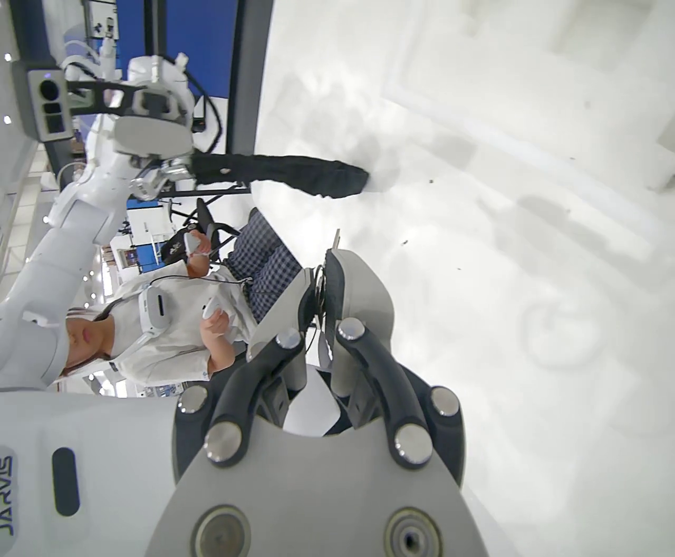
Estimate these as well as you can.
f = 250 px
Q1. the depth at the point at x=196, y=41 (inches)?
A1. 55.1in

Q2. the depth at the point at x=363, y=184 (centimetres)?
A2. 35.2cm

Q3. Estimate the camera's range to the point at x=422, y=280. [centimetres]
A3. 33.1cm

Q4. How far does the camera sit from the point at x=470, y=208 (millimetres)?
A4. 264mm

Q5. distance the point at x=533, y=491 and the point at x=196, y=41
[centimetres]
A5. 220.5cm

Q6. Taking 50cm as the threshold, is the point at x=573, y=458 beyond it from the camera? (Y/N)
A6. N

